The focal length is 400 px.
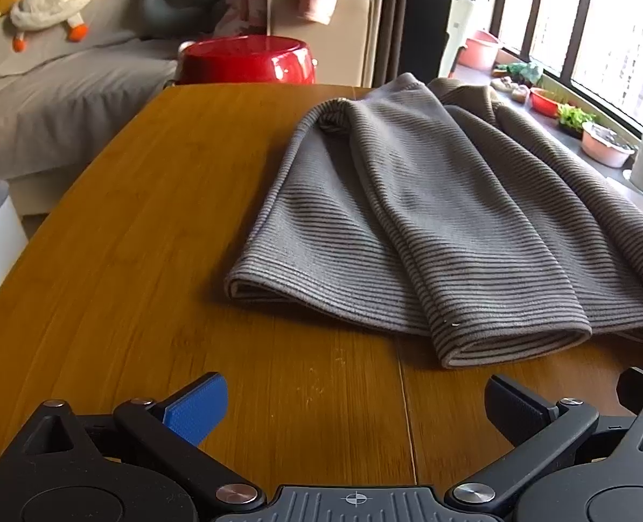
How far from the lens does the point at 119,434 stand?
0.086 m

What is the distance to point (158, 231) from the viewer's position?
0.267 metres

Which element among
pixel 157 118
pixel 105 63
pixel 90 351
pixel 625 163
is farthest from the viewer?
pixel 625 163

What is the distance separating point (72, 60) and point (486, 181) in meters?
1.433

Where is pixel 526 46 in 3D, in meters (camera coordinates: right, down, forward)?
(1.754, -1.934, 2.854)

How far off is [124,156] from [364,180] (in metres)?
0.237

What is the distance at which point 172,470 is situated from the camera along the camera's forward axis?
6.9cm

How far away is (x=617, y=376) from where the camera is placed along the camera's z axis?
0.604ft

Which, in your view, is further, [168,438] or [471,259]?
[471,259]

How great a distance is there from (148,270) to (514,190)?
27.2 centimetres

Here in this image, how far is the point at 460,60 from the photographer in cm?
308.9

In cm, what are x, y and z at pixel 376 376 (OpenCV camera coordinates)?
(2.6, 5.6, 18.8)

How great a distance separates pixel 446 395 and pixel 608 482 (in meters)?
0.133

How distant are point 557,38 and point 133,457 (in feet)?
11.548

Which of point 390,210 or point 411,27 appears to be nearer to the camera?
point 390,210

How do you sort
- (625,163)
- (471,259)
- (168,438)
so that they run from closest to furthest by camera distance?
1. (168,438)
2. (471,259)
3. (625,163)

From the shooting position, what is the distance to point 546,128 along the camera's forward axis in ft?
6.685

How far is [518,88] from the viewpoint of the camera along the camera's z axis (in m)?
2.449

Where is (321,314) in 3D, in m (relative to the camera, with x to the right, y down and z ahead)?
(0.000, 0.029, 0.217)

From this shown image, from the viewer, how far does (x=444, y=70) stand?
1653mm

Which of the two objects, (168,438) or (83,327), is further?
(83,327)

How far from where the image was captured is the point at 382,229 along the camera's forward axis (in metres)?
0.265

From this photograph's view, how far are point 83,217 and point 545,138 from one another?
399 mm
